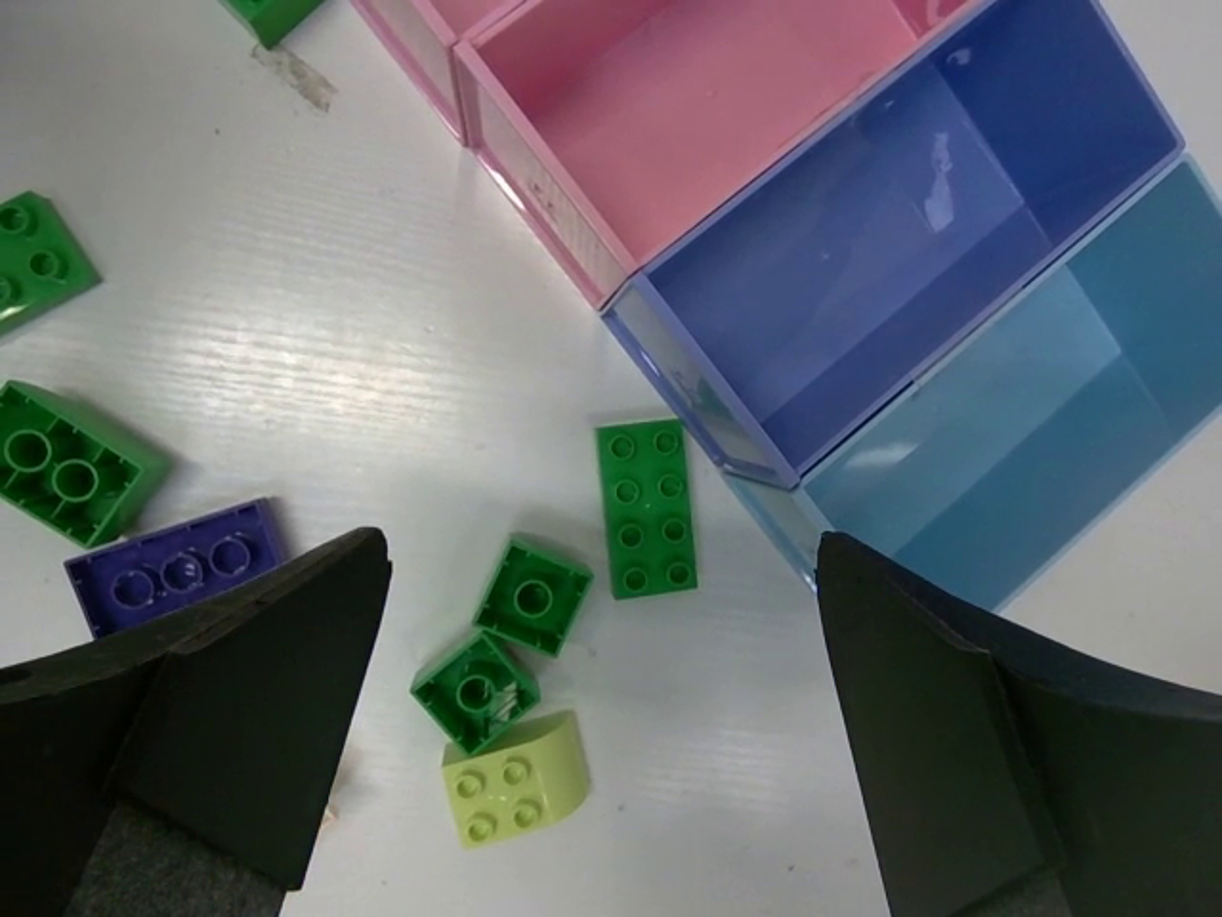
**What does the green plate measure across? No need to be exact.**
Around 3 centimeters.

**Could you tell me how long the green plate is in the real world? No need to be exact.**
Around 6 centimeters.

